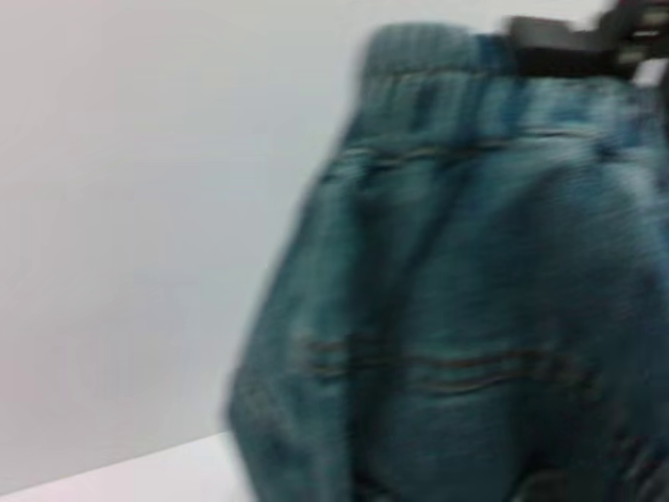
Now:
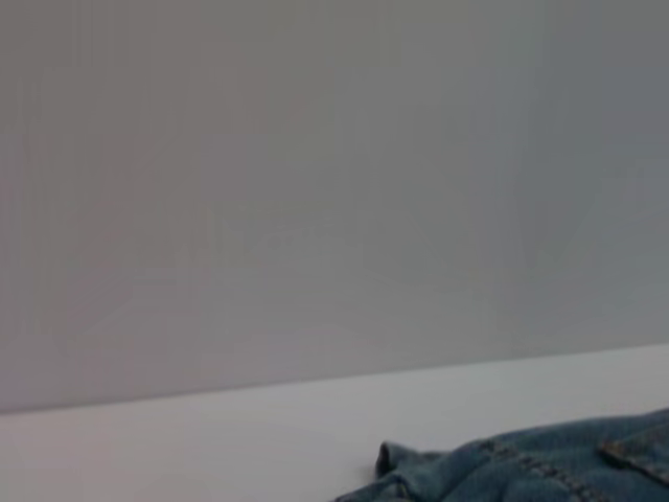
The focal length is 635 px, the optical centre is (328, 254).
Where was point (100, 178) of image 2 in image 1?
out of view
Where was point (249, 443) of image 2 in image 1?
out of view
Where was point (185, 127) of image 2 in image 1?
out of view
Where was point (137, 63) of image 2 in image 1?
out of view
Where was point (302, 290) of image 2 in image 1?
out of view
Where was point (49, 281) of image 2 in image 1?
out of view
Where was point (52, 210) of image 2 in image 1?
out of view
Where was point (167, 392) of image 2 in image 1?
out of view
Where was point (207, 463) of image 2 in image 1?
out of view
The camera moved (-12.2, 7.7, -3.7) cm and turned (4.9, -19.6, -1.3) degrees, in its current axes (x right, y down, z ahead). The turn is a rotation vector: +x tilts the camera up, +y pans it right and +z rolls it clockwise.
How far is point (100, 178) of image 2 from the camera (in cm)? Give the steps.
Match in image 1: out of view, so can't triangulate
Estimated depth: about 33.4 cm
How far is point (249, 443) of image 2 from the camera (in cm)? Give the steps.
Match in image 1: out of view, so can't triangulate
Estimated depth: about 35.7 cm
